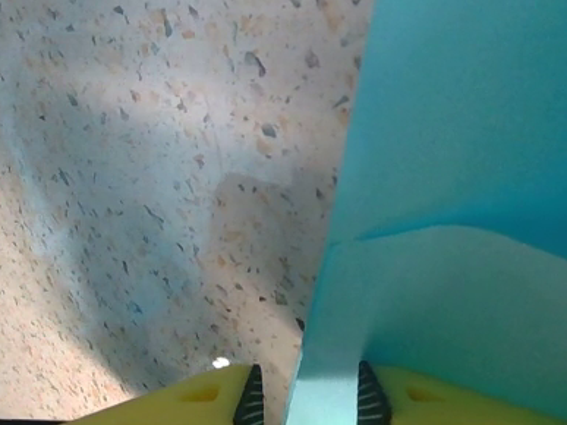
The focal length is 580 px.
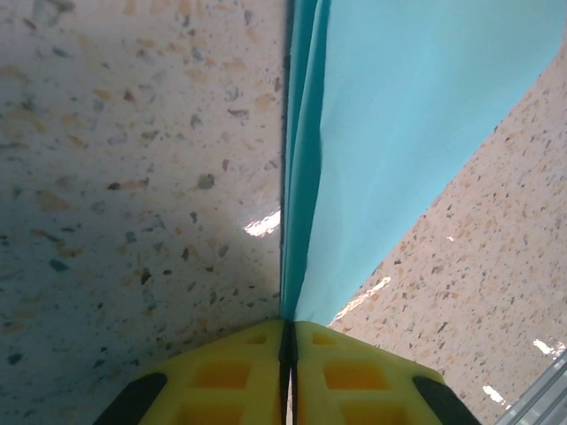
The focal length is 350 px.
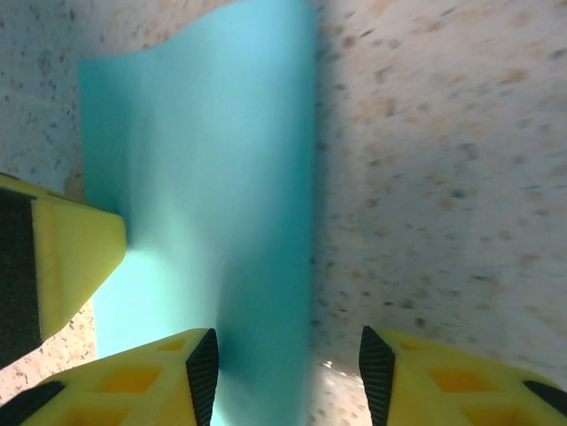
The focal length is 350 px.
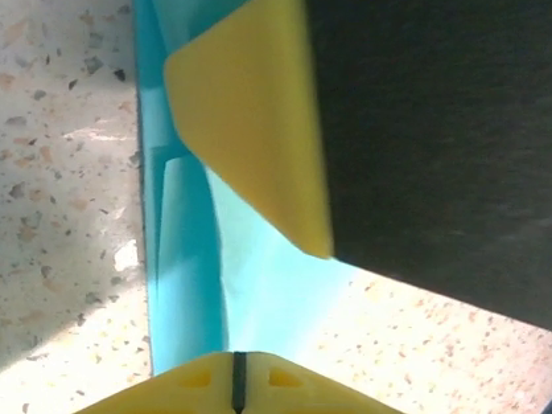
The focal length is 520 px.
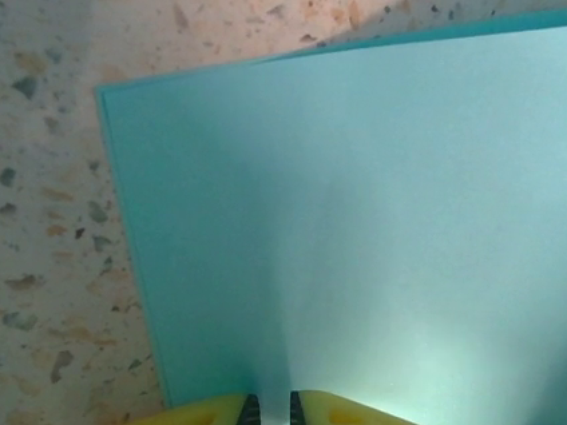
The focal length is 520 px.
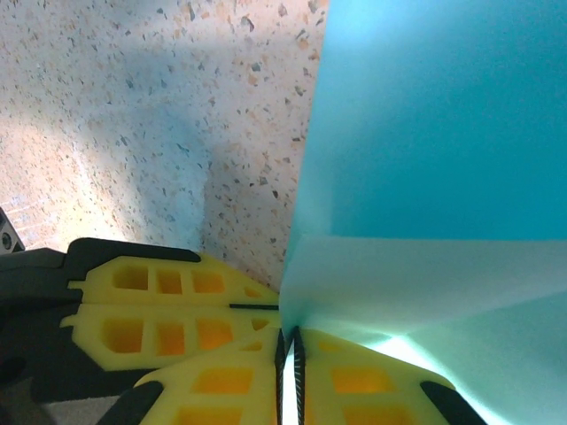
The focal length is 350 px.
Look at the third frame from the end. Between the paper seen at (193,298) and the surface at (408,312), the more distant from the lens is the surface at (408,312).
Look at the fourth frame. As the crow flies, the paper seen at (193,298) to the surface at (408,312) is 9.2 centimeters.
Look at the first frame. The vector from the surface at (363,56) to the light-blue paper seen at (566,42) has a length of 2.5 centimeters.
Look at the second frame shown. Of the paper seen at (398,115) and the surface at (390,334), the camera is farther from the surface at (390,334).
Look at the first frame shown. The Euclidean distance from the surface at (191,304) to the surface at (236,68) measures 5.9 centimeters.
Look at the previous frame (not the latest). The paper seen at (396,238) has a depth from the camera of 9.2 centimeters.
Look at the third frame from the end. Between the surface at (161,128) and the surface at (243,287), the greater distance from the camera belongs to the surface at (243,287).
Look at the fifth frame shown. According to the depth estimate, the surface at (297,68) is 7.2 centimeters from the camera.
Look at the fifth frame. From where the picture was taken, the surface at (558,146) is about 10.2 centimeters away.
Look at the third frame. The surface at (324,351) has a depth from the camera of 10.3 centimeters.
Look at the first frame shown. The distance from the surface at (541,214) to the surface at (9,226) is 18.2 centimeters.
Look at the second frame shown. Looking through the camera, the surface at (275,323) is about 8.6 centimeters away.
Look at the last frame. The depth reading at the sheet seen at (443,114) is 6.7 centimeters.
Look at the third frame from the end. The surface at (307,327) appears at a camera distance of 15.0 centimeters.
